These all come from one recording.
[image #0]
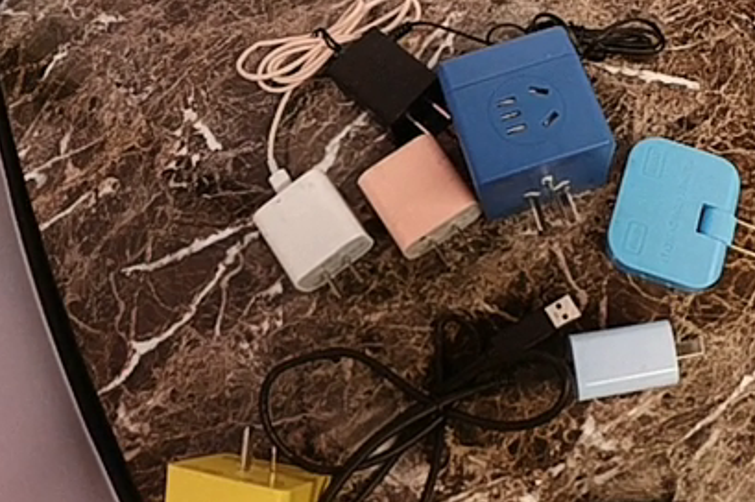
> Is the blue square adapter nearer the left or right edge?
right
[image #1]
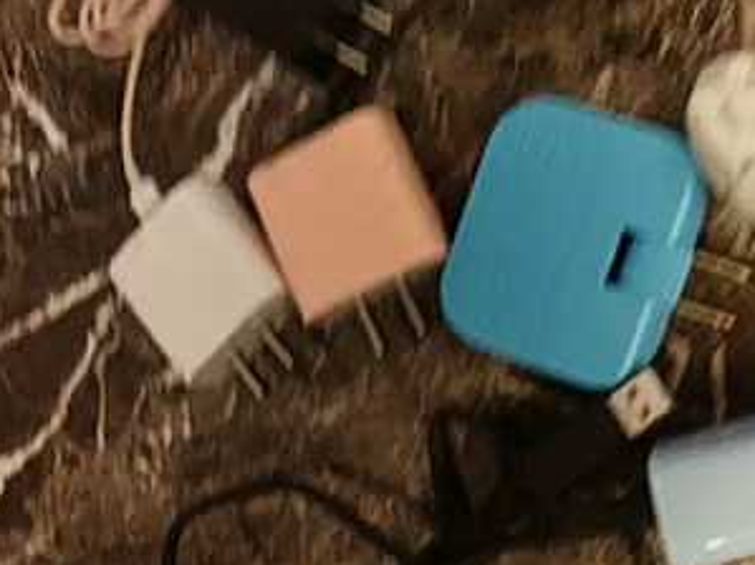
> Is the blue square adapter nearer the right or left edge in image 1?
right
